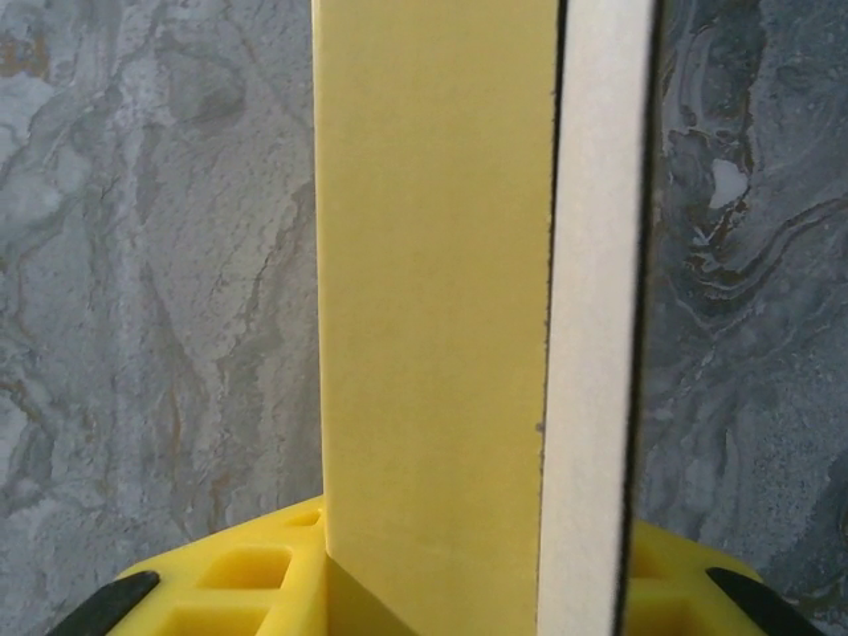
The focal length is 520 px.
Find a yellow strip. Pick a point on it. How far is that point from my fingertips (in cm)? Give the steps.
Where the fingertips would meet: at (431, 514), depth ~ 9.3 cm
Yellow strip: at (433, 89), depth ~ 5.9 cm
Forward = object depth - fingertip depth = 5.9 - 9.3 = -3.4 cm
Right of the fingertips ~ 0.0 cm
Down from the fingertips ~ -6.2 cm
Distance = sqrt(forward**2 + right**2 + down**2) = sqrt((-3.4)**2 + 0.0**2 + (-6.2)**2) = 7.1 cm
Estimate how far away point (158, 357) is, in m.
0.195
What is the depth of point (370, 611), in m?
0.068
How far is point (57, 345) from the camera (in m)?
0.189
